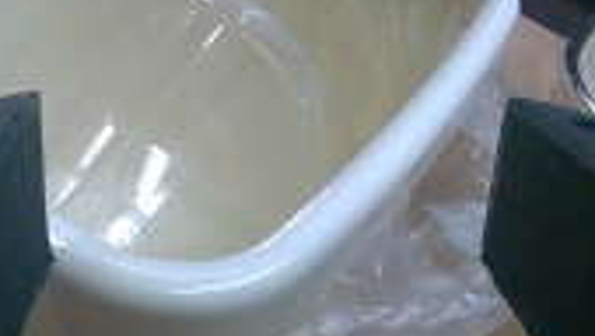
* **the spot at 561,180 compared to the spot at 477,162, nearer:** spot at 561,180
* **viewer distance to the spot at 530,1 (inches):** 54
* **closer one (the spot at 411,320, the spot at 460,96):** spot at 411,320
* **range to the spot at 43,222 (inches):** 4
* **the spot at 355,47 depth estimate (inches):** 9
